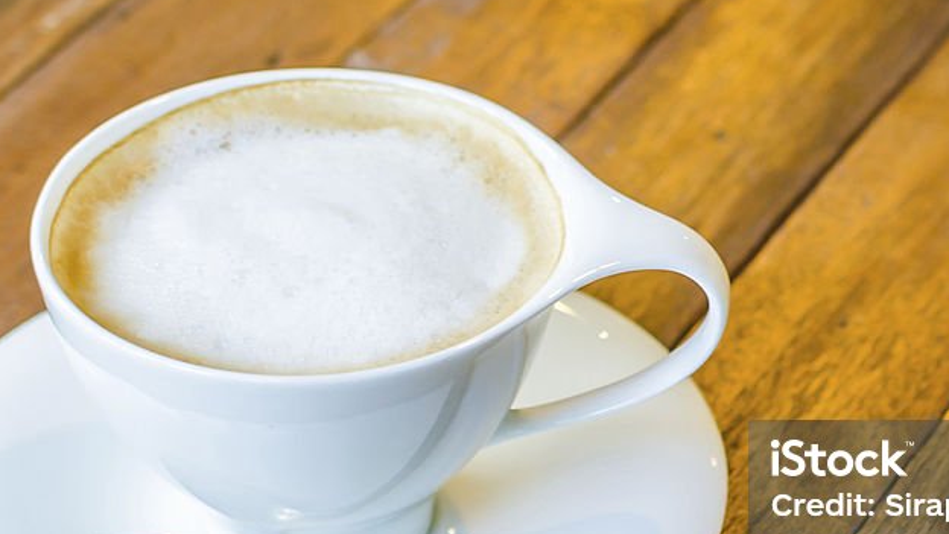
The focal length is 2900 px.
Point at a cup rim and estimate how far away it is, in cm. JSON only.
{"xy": [250, 79], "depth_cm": 55.8}
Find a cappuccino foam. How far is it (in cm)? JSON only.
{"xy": [307, 228], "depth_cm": 52.6}
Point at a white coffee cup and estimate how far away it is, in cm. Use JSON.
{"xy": [382, 414], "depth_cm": 50.4}
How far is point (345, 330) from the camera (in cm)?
50.9
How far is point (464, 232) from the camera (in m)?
0.533
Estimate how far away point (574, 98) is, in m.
0.698
